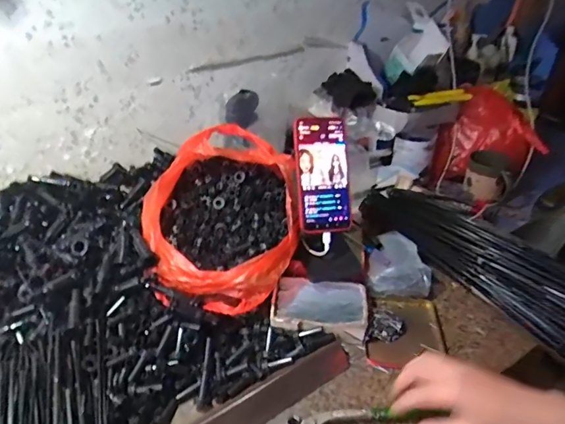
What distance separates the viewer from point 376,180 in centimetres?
93.0

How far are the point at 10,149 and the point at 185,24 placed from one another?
37.2 centimetres

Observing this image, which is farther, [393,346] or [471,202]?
[471,202]

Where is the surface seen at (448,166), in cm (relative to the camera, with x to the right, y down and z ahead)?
(38.3, -10.5, 100.8)

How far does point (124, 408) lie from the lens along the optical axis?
0.481 meters

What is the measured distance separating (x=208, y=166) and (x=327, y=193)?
0.741 feet

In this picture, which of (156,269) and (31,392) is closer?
(31,392)

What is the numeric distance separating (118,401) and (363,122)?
69.7cm

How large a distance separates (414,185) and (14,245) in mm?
745

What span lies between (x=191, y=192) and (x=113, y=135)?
0.260m

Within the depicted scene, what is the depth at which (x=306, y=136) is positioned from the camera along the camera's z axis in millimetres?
617

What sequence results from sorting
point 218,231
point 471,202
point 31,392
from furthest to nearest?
point 471,202
point 218,231
point 31,392

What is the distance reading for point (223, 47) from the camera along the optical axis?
2.821 feet

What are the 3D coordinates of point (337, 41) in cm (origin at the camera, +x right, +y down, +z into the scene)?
(12.6, -39.0, 100.2)

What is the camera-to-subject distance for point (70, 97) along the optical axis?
0.743 m

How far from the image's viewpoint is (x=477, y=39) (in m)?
1.141

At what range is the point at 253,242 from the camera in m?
0.623

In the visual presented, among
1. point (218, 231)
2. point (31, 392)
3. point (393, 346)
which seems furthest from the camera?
point (218, 231)

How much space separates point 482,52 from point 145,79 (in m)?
0.890

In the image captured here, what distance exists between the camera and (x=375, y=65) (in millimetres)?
1053

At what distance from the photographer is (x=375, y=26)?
3.381 ft

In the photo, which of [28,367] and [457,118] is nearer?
[28,367]

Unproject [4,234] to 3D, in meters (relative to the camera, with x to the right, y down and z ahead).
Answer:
(-0.438, 0.036, 0.691)
